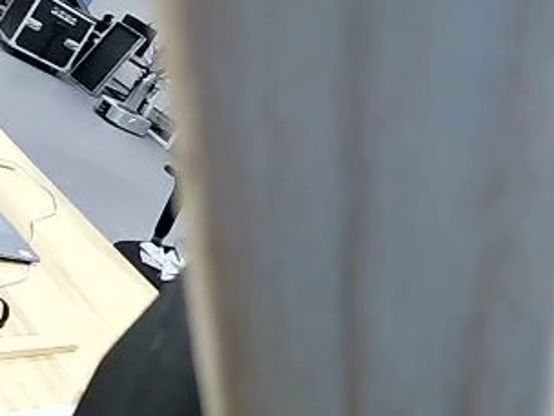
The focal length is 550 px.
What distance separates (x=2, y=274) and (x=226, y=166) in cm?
89.1

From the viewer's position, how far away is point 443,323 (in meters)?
0.049

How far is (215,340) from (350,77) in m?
0.028

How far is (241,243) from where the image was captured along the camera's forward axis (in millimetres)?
51

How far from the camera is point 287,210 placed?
0.161 feet

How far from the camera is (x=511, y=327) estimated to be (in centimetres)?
4.8

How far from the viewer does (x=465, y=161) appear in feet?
0.148

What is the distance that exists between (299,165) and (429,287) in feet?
0.053

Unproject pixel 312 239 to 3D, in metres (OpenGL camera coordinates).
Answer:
(0.003, -0.003, -0.049)

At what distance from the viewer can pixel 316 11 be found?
44mm

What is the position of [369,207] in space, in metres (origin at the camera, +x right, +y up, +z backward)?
(0.008, 0.000, -0.047)

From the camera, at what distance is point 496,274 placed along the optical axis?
0.047 metres

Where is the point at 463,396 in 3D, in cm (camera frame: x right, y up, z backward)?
(1.8, -1.8, -5.1)

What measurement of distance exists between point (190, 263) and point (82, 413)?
2.0cm

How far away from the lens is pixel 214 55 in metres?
0.047

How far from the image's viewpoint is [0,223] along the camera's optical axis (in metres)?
0.992

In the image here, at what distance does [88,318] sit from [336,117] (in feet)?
2.884

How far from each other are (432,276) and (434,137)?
1.3 centimetres
